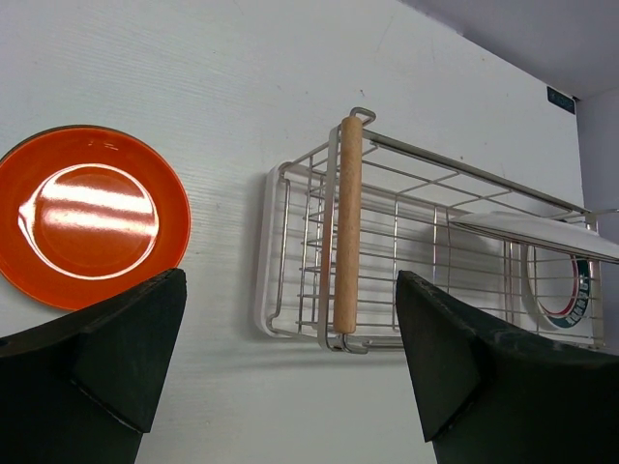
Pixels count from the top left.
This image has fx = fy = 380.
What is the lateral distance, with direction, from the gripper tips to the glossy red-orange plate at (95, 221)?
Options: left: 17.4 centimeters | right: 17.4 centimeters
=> left: 17.4 centimeters
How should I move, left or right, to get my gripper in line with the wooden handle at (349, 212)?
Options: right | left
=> right
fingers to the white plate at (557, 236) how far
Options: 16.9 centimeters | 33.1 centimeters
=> 33.1 centimeters
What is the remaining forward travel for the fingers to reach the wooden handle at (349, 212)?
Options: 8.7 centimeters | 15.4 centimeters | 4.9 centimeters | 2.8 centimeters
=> 8.7 centimeters
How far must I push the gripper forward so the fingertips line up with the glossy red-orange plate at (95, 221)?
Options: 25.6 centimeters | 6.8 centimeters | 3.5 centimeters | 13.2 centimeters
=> 13.2 centimeters
